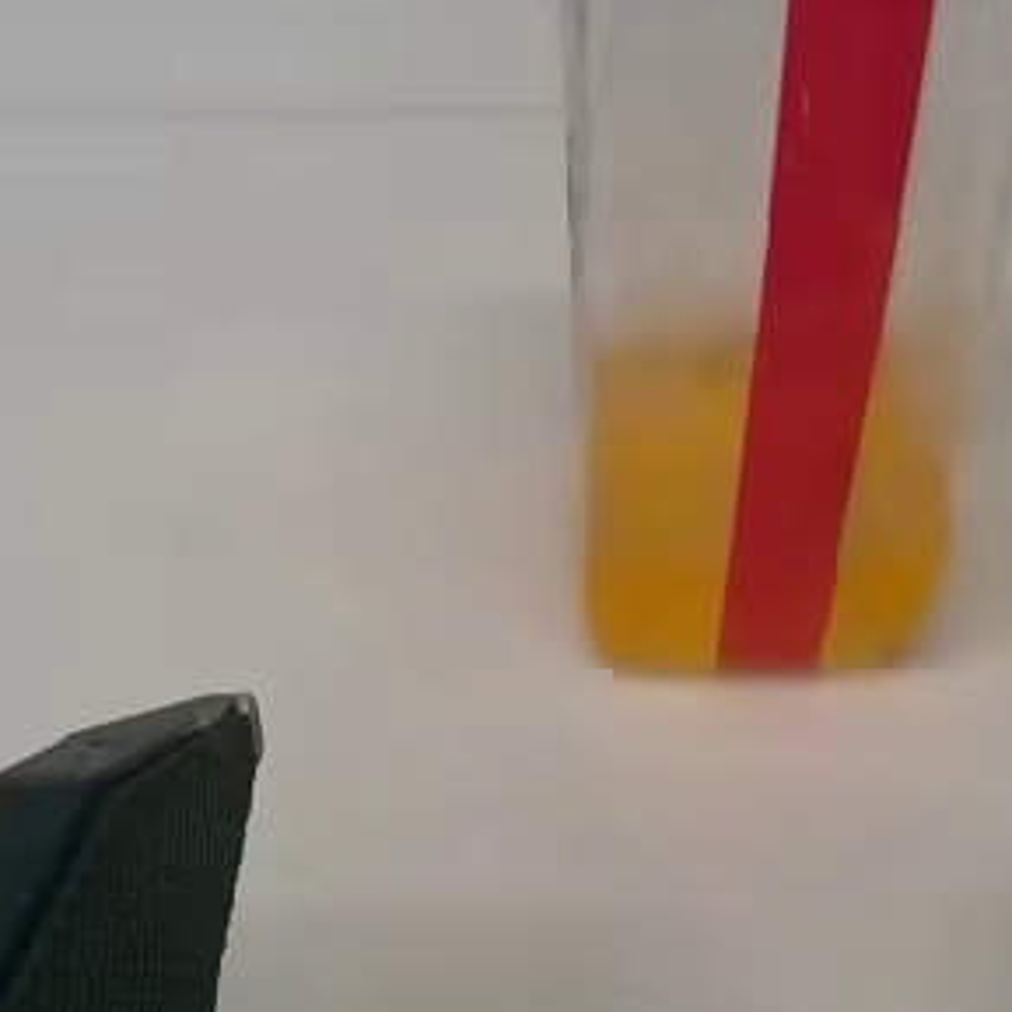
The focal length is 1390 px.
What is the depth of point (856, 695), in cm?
15.2
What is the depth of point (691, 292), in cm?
12.9
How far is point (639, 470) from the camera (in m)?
0.14
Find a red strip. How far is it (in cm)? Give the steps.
Position in the image: (849, 208)
Edge pixels: (772, 213), (898, 225)
Size in pixels = √((898 − 772)² + (225 − 213)²) = 127 px
True size ≈ 1.1 cm
Depth = focal length × true size / size in pixels = 1390 × 1.1 / 127 = 12.0 cm
